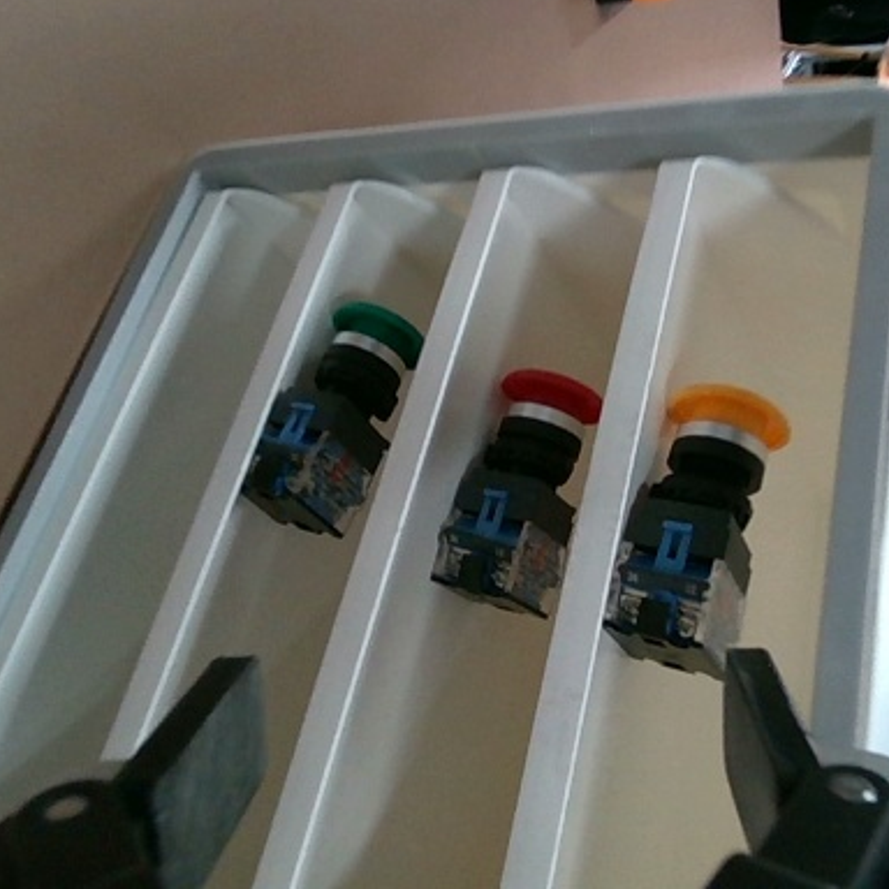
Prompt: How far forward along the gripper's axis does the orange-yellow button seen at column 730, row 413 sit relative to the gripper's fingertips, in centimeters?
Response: 9.6

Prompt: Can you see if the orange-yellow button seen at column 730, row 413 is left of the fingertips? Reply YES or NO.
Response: NO.

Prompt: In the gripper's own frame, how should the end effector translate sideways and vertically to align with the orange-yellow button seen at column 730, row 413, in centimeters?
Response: 6.1 right / 3.4 up

